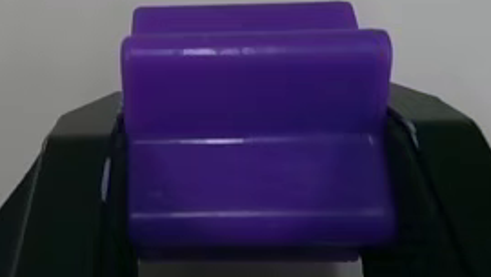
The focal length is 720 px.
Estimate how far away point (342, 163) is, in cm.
7.8
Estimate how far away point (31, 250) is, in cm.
6.3
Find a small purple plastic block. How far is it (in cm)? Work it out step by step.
Pixel: (255, 104)
Opposite edges: (127, 134), (381, 129)
Size in the image = sqrt((381 - 127)^2 + (134 - 129)^2) = 254 px
Real size: about 2.9 cm
Distance from the camera = focal length * real size / size in the image = 720 * 2.9 / 254 = 8.2 cm
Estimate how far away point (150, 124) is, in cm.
8.2
